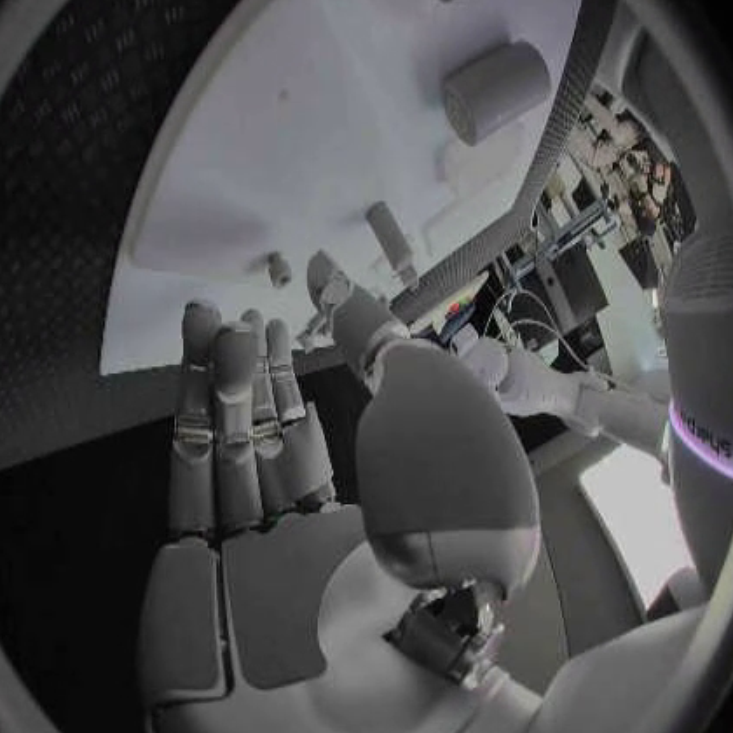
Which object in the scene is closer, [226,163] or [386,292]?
[226,163]

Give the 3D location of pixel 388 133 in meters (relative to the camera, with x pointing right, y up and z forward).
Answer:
(0.015, 0.102, 0.105)

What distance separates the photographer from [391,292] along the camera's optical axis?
0.372 m

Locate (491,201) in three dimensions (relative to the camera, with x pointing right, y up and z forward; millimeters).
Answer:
(163, 167, 251)

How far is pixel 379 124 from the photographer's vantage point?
0.318ft

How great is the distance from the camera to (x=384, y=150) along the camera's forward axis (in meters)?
0.114

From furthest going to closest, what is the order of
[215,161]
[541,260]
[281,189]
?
[541,260] > [281,189] > [215,161]

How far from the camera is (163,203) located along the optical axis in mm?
58

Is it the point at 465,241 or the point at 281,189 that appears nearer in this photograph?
the point at 281,189

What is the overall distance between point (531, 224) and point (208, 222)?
66.2cm

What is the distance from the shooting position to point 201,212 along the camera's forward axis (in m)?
0.074

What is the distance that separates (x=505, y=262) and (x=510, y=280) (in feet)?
0.277

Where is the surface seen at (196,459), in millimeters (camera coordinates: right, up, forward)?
(-66, -30, 73)

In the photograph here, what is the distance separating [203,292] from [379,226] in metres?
0.119

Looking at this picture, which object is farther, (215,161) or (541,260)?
(541,260)

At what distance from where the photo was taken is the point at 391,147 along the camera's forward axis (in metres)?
0.115

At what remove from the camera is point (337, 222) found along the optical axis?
13.7 centimetres

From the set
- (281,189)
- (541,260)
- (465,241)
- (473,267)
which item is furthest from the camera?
(541,260)

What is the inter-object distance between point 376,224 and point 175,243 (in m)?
0.116

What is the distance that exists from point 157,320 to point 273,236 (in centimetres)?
9.1

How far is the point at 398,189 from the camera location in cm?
15.6

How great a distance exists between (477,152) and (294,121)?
0.525 feet

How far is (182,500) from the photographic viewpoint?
6.5 cm
